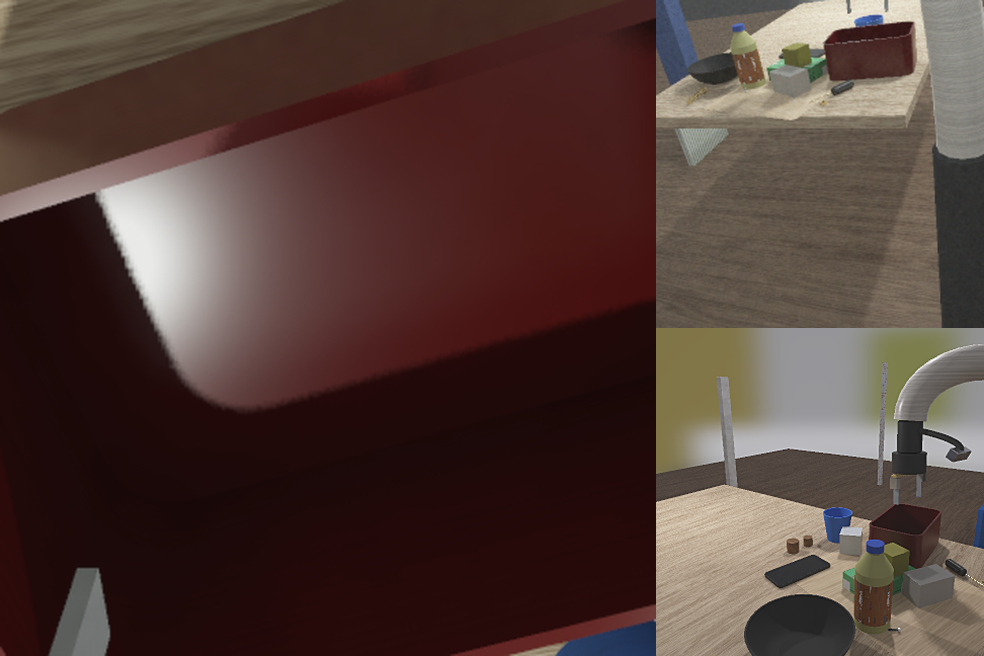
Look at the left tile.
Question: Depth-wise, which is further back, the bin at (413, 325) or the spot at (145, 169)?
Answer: The bin at (413, 325).

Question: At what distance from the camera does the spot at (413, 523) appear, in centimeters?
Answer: 26.4 centimeters.

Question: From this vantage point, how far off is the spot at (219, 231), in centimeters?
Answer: 26.7 centimeters.

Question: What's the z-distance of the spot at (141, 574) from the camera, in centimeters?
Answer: 27.8 centimeters.

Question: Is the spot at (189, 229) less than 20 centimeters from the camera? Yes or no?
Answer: No.

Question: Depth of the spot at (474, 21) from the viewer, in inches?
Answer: 7.0 inches.

